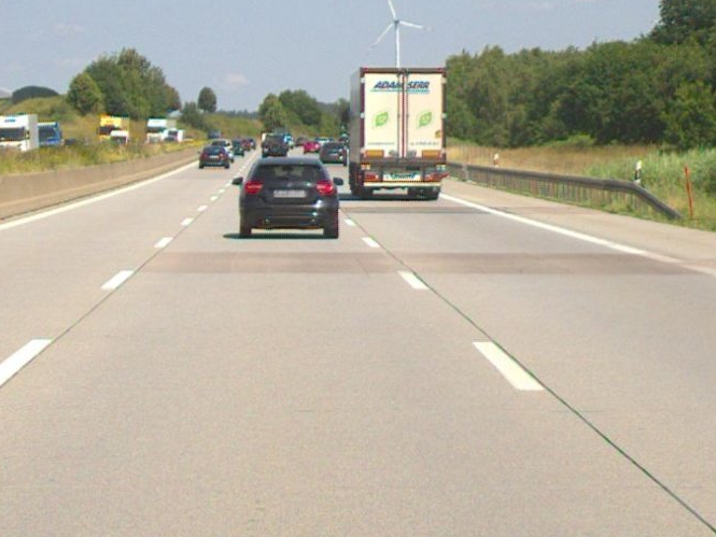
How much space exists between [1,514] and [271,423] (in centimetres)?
536

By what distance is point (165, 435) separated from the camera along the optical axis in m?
19.5

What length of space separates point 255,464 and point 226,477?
71 centimetres

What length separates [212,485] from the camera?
55.0ft

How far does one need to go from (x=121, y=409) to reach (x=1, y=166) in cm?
5641

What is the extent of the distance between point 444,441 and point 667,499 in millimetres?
3087

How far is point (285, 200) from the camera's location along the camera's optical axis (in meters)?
63.3

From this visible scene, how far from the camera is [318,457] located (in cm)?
1823

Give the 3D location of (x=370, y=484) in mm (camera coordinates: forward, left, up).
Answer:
(16843, -60, -980)

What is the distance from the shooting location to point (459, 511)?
15537 millimetres

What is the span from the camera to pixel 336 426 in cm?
2006

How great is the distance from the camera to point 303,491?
54.1 feet

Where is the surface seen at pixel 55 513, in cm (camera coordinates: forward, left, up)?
(1537, 126, -102)

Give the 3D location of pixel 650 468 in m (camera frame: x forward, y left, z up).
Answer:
(17.90, -1.41, -0.96)

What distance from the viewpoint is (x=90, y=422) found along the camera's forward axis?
2049cm

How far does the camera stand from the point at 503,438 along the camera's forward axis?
19598 mm

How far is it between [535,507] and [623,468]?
2.07 m
